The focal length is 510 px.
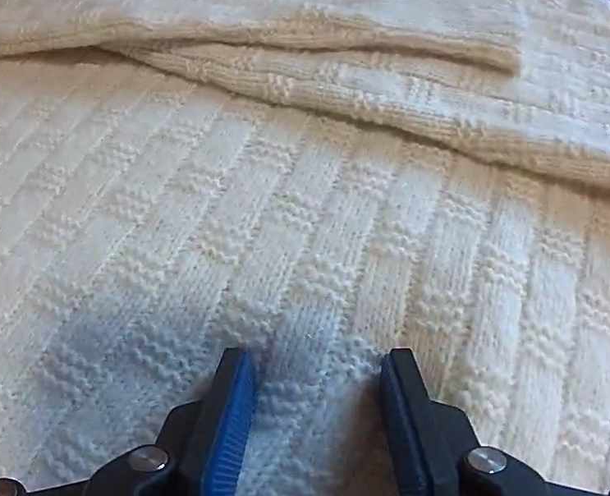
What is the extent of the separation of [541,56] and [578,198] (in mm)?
79

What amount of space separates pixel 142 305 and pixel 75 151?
2.90 inches

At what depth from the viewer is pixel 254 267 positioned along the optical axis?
13.8 centimetres

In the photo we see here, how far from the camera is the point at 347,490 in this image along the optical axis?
0.332 ft

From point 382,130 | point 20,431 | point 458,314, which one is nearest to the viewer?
point 20,431

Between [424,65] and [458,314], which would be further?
[424,65]

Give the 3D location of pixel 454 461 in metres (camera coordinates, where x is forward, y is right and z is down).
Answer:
(0.080, 0.026, 0.037)

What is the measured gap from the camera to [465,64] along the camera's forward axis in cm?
18.5

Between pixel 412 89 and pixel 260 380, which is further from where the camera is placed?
pixel 412 89

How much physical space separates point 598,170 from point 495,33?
0.07m

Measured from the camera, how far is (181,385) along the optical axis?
11.6 cm

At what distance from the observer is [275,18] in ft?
0.61

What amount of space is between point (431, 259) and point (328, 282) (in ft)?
0.10

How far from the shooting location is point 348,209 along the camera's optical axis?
15.1 centimetres

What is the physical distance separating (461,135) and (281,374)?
0.328 ft

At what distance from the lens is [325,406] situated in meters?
0.11

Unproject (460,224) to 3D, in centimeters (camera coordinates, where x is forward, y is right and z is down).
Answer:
(14.8, 4.7, -0.7)

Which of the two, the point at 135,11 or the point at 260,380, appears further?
the point at 135,11

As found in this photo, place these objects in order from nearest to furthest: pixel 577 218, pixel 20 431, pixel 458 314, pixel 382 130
pixel 20 431
pixel 458 314
pixel 577 218
pixel 382 130

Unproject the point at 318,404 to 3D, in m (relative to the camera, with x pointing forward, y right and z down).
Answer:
(0.114, 0.003, 0.036)

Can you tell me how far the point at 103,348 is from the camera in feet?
0.40

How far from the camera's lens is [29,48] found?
202 mm

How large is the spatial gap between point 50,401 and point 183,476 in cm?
5.5
